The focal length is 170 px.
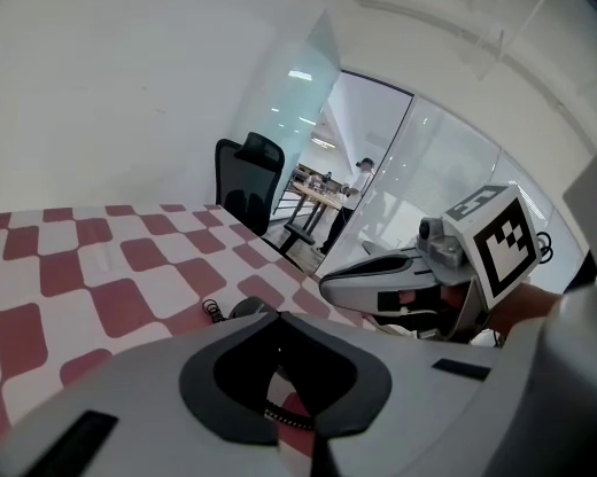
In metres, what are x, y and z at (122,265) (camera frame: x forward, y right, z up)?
(0.188, -0.268, -0.047)

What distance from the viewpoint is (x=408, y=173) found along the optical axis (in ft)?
5.258

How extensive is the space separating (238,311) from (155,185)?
3.300 ft

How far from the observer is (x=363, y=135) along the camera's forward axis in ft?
6.297

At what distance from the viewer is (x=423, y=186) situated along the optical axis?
157.8 centimetres

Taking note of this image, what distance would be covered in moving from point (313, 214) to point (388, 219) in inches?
60.79

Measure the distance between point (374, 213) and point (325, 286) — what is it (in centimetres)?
184.8

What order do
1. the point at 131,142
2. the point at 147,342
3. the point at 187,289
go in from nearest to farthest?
1. the point at 147,342
2. the point at 187,289
3. the point at 131,142

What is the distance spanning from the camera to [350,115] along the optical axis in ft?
6.320

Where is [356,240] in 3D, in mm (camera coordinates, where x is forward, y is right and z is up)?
(1923, 650, -23)

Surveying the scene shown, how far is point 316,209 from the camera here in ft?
10.138

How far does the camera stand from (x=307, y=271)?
7.047 ft

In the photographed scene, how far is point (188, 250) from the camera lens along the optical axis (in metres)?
0.303

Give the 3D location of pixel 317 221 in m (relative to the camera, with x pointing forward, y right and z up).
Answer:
(3.001, 0.331, 0.287)

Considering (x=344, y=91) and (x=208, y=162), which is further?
(x=344, y=91)

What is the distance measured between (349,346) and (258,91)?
4.705 ft

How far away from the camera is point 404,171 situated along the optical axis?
161.0cm

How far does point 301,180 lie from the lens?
2942 millimetres

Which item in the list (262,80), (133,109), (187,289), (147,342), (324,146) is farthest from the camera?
(324,146)

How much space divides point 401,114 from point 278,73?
1.467 meters

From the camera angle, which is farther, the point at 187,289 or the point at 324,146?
the point at 324,146

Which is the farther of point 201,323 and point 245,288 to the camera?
point 245,288

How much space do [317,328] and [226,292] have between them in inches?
9.18
